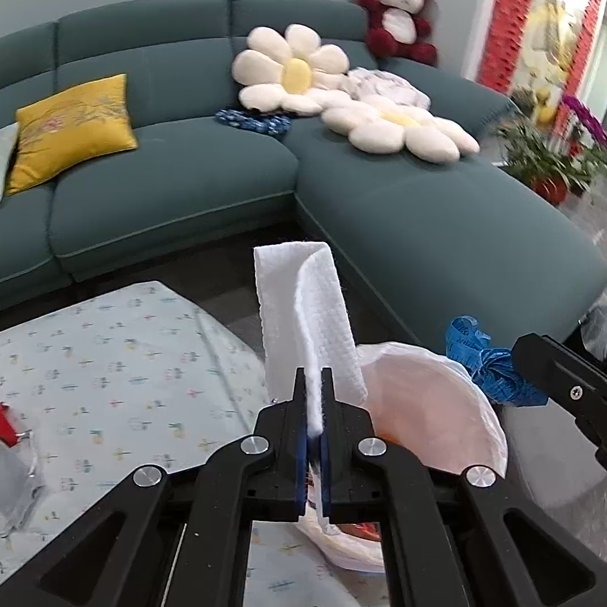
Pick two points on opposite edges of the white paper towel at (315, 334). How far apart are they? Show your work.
Physical size ≈ 4.2 cm
Edge pixels: (264, 347), (349, 326)
Size in the image = √((349 - 264)² + (347 - 326)²) = 88 px
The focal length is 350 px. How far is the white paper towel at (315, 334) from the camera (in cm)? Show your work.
Distance = focal length · physical size / size in the image = 350 · 4.2 / 88 = 16.7 cm
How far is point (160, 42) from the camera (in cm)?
100.3
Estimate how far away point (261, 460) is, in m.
0.075
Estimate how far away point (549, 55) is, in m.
1.482
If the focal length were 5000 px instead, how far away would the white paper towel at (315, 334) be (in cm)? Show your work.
Distance = focal length · physical size / size in the image = 5000 · 4.2 / 88 = 238.6 cm
